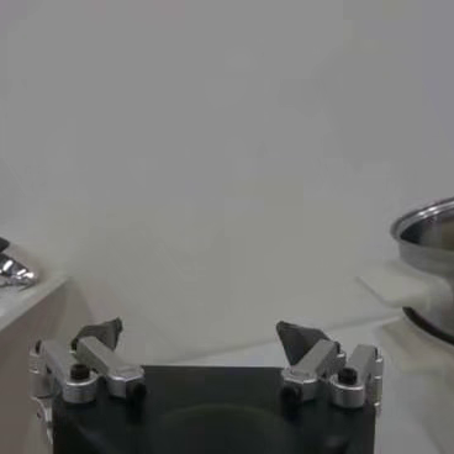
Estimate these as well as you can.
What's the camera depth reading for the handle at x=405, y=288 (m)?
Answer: about 0.311 m
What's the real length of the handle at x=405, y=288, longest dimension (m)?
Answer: about 0.072 m
